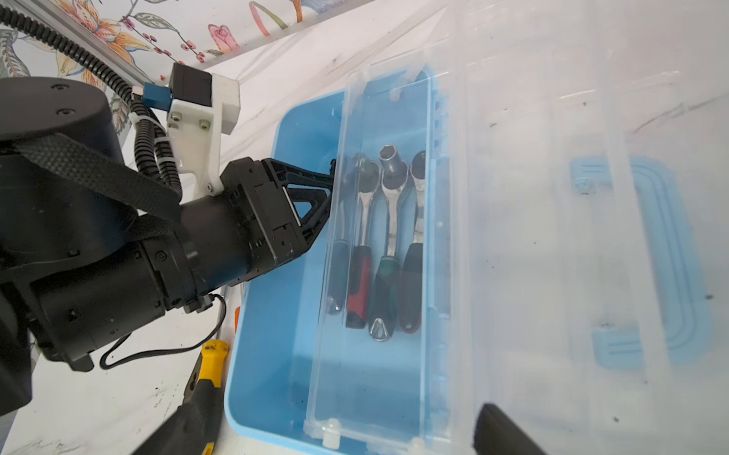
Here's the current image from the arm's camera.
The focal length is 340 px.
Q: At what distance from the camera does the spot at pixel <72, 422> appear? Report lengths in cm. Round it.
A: 42
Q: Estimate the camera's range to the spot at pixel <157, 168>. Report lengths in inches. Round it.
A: 7
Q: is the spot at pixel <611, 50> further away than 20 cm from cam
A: yes
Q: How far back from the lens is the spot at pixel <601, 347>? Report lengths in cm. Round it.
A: 22
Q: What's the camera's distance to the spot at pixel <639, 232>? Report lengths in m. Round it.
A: 0.23
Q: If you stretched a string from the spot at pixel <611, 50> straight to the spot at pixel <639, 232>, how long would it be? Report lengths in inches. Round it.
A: 6
